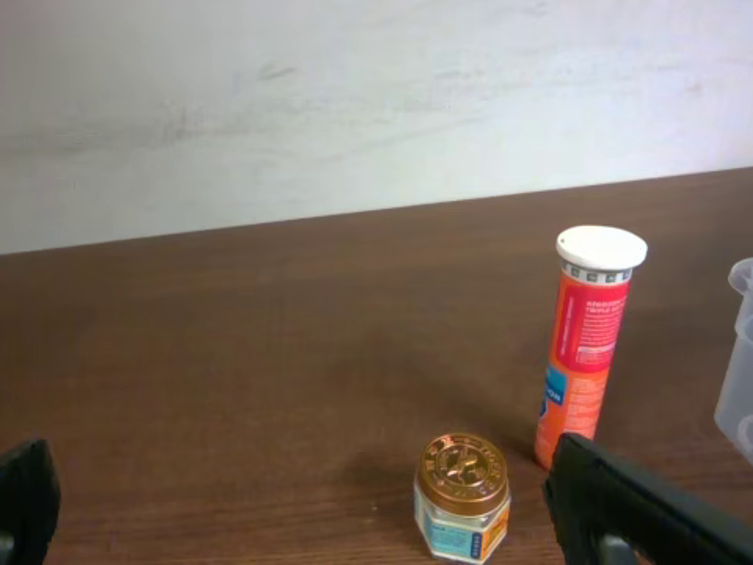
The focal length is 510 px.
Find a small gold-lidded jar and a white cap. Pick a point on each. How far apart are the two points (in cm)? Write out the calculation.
Small gold-lidded jar: at (460, 479), depth ≈ 22.2 cm
White cap: at (600, 248), depth ≈ 21.9 cm
Difference across the image ≈ 11.7 cm
Depth difference = 22.2 - 21.9 = 0.3 cm
Distance = √(difference across the image² + depth difference²) = √(11.7² + 0.3²) = 11.7 cm
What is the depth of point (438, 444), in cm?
24.1
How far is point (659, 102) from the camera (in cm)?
56.6
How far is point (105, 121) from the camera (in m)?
0.589
